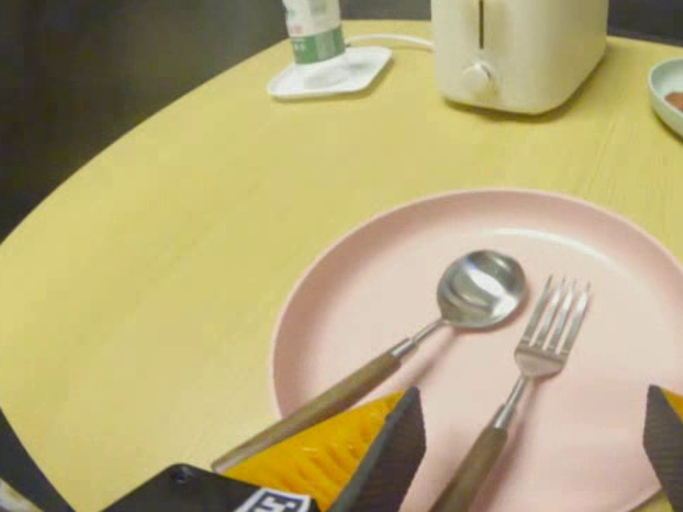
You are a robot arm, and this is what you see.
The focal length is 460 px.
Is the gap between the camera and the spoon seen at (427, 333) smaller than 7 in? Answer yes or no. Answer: No
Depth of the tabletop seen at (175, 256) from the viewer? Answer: That's 14.1 in.
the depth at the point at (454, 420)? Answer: Somewhere near 7.7 in.
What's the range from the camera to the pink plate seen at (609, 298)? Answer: That's 8.0 in.
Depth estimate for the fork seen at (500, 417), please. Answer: It's about 7.0 in away.
